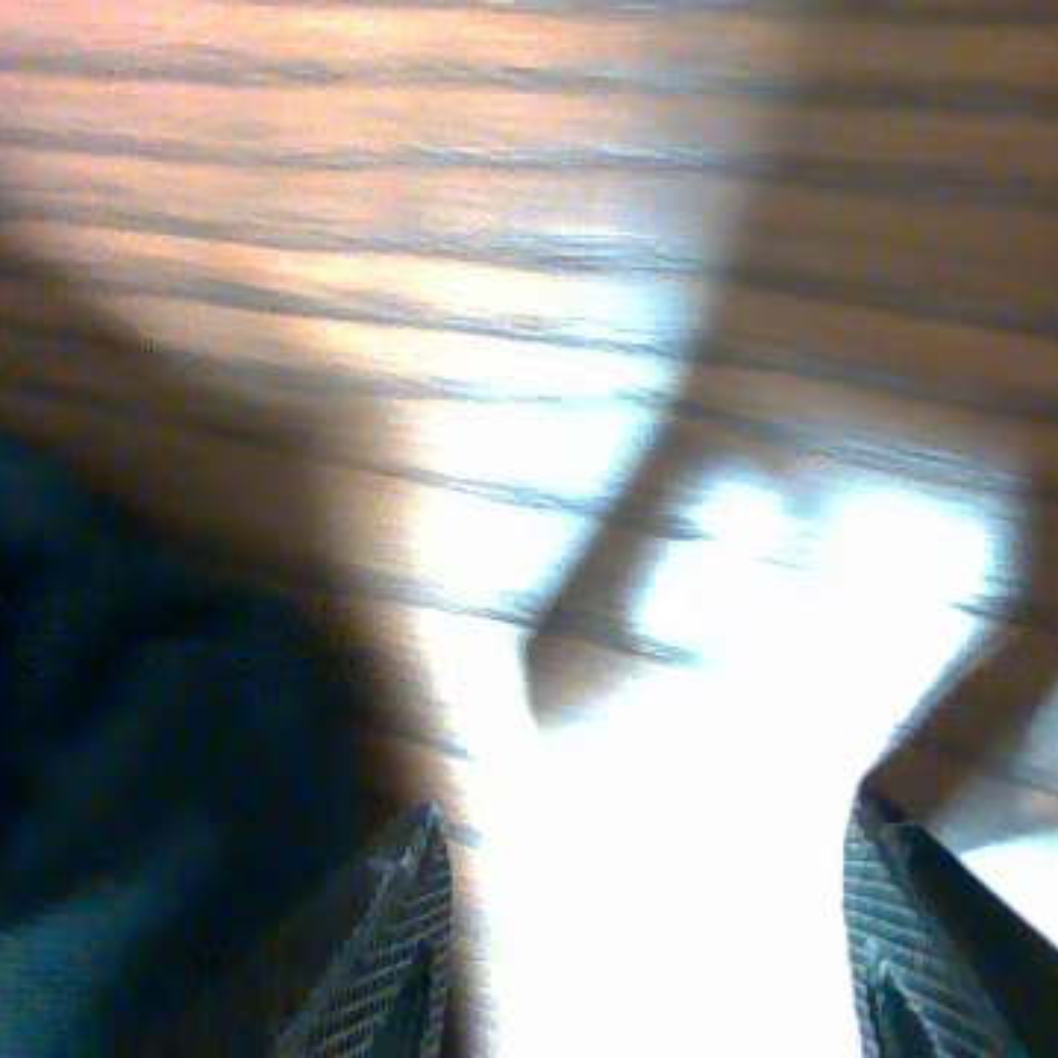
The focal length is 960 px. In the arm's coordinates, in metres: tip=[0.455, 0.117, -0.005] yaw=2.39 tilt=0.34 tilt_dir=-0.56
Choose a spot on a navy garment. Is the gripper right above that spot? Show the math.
Navy garment: pixel (39, 780)
Where the gripper would land: (676, 805)
Error right in the image ≈ -0.066 m
Error up in the image ≈ 0.002 m
Image right, in the arm's axes = (cos(yaw), sin(yaw)) = (cos(2.39), sin(2.39)) = (-0.731, 0.683)
Image up, in the arm's axes = (-sin(yaw), cos(yaw)) = (-0.683, -0.731)
Move = error right * image right + error up * image up = -0.066 * (-0.731, 0.683) + 0.002 * (-0.683, -0.731) = (0.047, -0.047) m
Goal = tip + move = (0.455, 0.117) + (0.047, -0.047) = (0.502, 0.070) m
Distance to move = sqrt(0.047^2 + (-0.047)^2) = 0.066 m
Lined up (within 0.02 m)? 0.066 >= 0.02, so no
